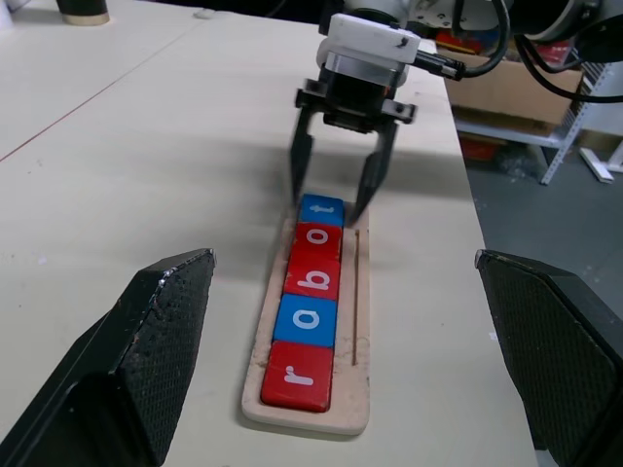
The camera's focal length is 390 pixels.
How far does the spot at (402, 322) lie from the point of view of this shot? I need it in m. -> The spot at (402, 322) sits about 0.237 meters away.
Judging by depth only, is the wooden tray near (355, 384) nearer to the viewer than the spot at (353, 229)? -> Yes.
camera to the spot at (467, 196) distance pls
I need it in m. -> Around 0.354 meters.
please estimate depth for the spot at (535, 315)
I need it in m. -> That's 0.076 meters.
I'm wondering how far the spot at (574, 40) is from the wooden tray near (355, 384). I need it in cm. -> Looks like 32.1 centimeters.
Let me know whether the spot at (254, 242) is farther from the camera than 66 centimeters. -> No.
